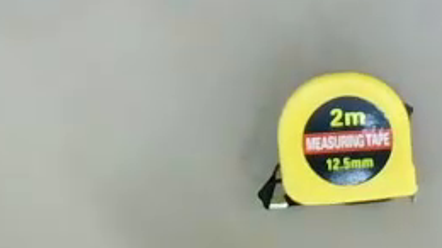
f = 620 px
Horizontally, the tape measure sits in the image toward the right.
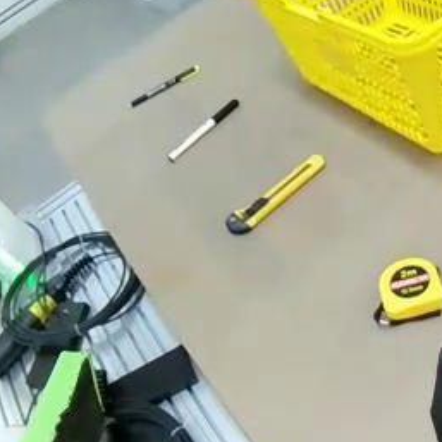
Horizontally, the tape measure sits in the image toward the right.
